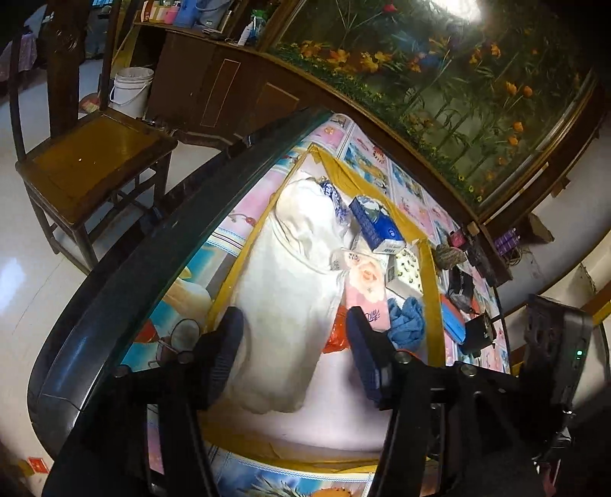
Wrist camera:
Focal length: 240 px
Q: Between pixel 341,59 and pixel 490,241, what's closest to the camera?
A: pixel 341,59
Q: Please report the distance between the lens and pixel 301,249. (Unit: cm)
A: around 20.8cm
Q: How much distance separates the camera from pixel 249,445? (Unit: cm)
A: around 10.5cm
